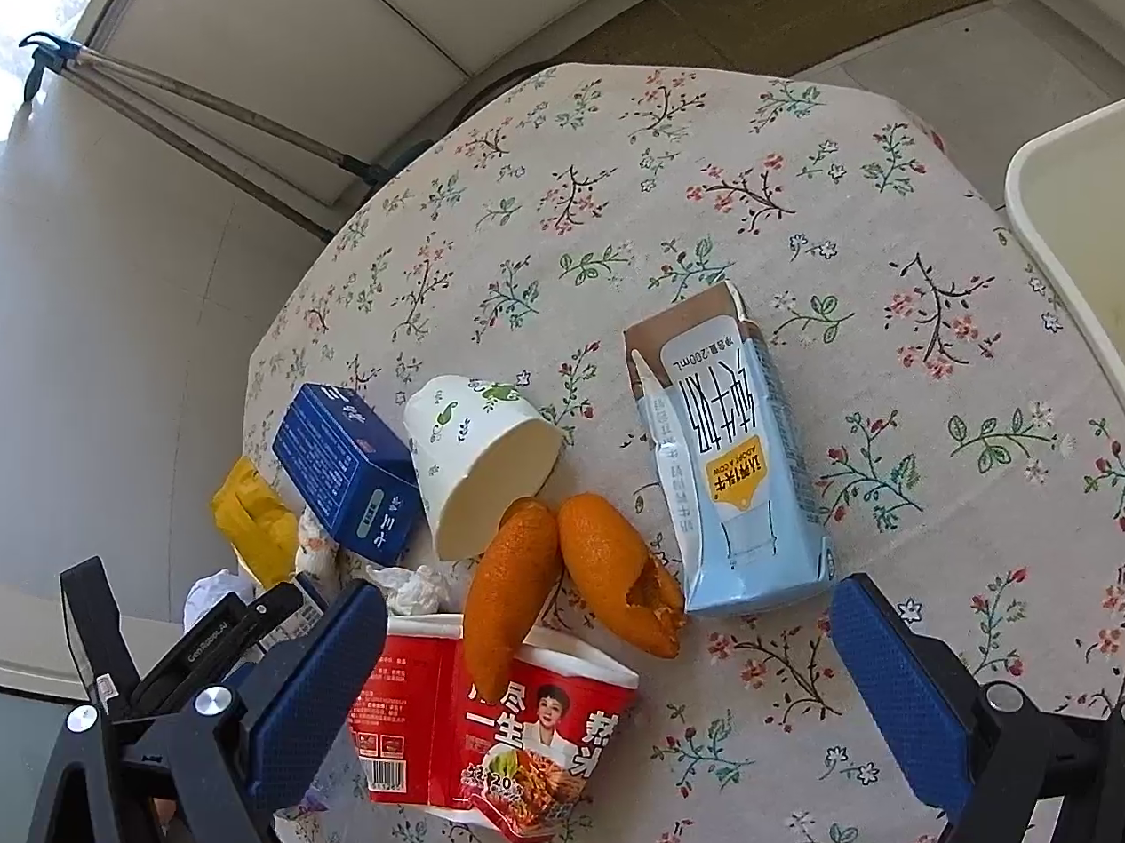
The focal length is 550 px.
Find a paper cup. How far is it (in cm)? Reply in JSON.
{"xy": [482, 448], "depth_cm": 23.5}
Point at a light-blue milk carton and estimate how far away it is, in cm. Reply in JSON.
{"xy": [714, 408], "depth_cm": 20.4}
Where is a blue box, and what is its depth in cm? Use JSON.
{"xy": [353, 472], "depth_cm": 28.4}
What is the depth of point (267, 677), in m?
0.071
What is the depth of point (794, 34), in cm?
58.3
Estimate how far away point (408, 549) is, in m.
0.304
